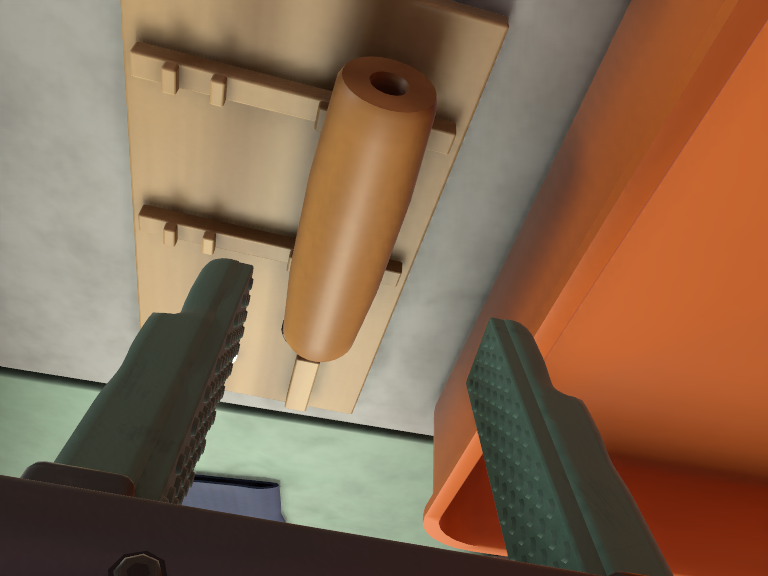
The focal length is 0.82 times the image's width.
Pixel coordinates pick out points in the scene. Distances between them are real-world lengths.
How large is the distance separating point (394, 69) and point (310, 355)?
10.2cm

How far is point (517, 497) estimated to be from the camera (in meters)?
0.113

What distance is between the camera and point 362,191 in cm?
16.4

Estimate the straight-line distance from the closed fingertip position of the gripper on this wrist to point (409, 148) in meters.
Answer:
0.045

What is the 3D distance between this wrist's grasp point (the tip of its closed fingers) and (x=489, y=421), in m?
0.037

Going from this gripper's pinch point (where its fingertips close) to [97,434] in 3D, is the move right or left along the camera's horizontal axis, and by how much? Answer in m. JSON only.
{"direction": "left", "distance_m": 0.034}

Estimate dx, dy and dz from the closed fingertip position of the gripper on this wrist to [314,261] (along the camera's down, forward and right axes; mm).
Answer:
(-17, 34, -16)

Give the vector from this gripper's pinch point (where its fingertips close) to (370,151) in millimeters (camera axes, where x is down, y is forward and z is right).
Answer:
(-43, 3, 1)

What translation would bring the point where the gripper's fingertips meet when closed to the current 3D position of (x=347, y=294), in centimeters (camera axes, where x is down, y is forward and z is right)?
(-0.7, 4.1, -0.7)

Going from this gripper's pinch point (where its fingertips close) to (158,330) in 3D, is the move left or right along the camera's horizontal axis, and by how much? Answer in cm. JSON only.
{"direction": "left", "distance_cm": 3.5}

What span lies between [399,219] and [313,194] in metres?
0.025

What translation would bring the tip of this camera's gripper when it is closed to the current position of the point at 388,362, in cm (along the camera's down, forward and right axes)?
(2.4, 13.3, 0.7)

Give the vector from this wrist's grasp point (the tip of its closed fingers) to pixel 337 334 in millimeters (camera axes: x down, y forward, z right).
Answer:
(6, 57, -11)

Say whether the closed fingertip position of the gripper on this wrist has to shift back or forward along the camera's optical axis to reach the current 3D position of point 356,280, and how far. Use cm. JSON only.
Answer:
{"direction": "forward", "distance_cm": 3.7}

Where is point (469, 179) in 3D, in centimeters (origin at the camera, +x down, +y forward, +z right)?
(-3.6, 20.8, 2.8)

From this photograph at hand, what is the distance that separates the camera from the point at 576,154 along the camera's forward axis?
17.6 cm

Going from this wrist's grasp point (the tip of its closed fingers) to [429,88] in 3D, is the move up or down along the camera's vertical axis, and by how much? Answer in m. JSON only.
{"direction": "up", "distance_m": 0.059}

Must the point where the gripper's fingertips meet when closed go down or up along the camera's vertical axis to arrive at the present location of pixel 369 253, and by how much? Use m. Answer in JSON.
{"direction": "up", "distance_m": 0.019}

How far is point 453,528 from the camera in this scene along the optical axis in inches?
10.98
